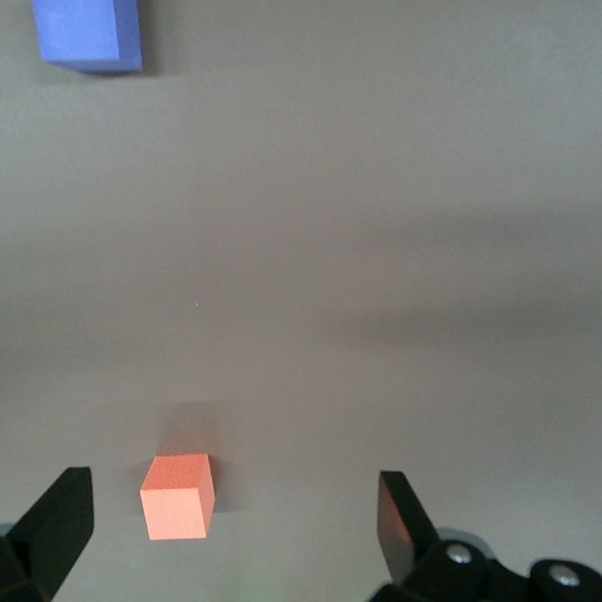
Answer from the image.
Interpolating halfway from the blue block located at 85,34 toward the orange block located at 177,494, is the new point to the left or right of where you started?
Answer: Right
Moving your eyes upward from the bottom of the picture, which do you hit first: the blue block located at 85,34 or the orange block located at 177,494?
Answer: The orange block
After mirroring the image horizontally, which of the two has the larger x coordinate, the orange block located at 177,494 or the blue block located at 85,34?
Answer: The blue block
